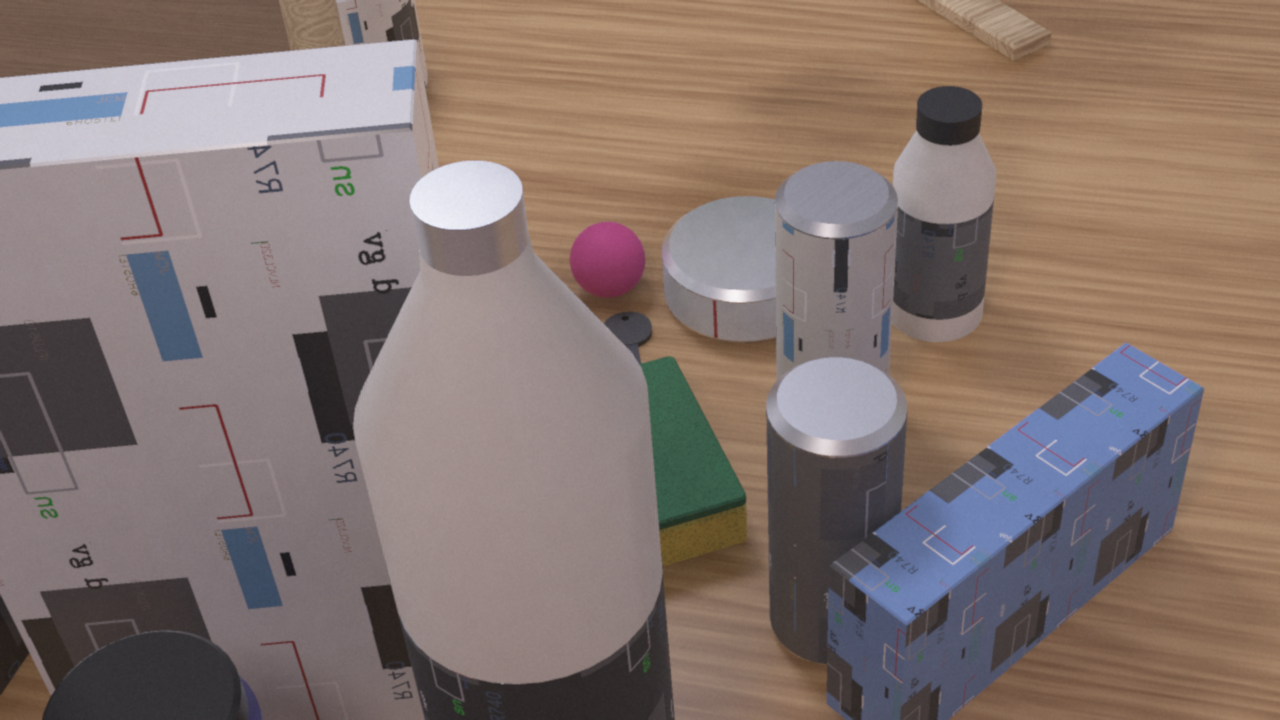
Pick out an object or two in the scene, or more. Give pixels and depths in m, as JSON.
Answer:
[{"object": "ball", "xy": [607, 259], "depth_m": 0.867}, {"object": "box", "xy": [1009, 543], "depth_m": 0.639}]

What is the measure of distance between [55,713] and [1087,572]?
1.348 feet

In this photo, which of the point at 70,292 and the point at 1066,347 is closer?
the point at 70,292

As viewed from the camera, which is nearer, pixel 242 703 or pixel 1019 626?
pixel 242 703

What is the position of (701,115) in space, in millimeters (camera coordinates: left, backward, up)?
(-37, -1014, 147)

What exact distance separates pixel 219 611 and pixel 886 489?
0.846ft

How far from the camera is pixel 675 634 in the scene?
0.73 meters

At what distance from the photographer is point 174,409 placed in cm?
57.2

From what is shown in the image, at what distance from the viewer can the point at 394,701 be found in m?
0.69

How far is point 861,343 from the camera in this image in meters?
0.76

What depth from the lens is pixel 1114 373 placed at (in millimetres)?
702

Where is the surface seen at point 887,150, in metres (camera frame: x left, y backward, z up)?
(-0.143, -0.976, 0.121)

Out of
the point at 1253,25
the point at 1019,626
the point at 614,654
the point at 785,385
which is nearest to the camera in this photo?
the point at 614,654

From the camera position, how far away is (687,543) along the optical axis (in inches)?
29.51

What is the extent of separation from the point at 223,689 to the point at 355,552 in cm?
9.3

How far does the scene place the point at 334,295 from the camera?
1.782 feet

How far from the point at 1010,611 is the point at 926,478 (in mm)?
122

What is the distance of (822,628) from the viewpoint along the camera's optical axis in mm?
690
